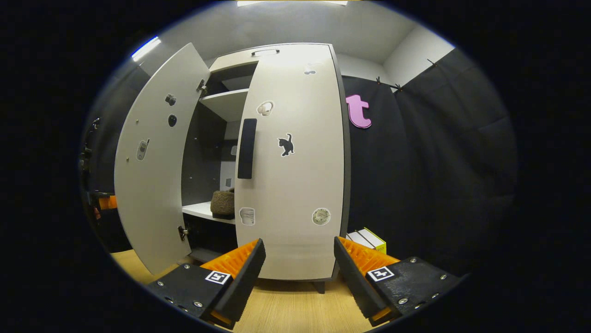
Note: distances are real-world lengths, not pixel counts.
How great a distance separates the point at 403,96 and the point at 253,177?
1255 millimetres

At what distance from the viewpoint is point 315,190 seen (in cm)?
31.8

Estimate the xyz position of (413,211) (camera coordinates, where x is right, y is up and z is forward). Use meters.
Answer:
(0.760, -0.300, 0.698)

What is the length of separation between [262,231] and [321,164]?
0.721 ft

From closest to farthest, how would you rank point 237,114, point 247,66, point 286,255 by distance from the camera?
point 286,255, point 247,66, point 237,114

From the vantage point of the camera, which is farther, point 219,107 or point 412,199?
point 412,199

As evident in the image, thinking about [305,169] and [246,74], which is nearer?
[305,169]

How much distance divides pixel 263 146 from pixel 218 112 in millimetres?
469

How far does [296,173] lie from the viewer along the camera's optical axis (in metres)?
0.319

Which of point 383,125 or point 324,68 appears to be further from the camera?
point 383,125

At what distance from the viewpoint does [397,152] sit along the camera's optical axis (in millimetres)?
794

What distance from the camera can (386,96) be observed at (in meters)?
0.860

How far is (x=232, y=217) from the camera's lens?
1.191 ft

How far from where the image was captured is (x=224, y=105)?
0.518m

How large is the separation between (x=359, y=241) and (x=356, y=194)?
1.530 feet

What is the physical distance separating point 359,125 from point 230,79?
2.617 ft

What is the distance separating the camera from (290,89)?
0.344m

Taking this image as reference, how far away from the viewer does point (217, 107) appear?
0.534 metres

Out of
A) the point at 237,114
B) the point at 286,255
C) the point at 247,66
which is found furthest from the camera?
the point at 237,114

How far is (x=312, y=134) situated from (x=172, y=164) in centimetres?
44.8

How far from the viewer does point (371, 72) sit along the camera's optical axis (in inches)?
45.43

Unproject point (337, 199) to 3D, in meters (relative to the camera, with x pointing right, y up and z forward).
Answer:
(0.093, -0.075, 0.318)

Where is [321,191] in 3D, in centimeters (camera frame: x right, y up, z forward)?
(5.5, -5.4, 31.8)
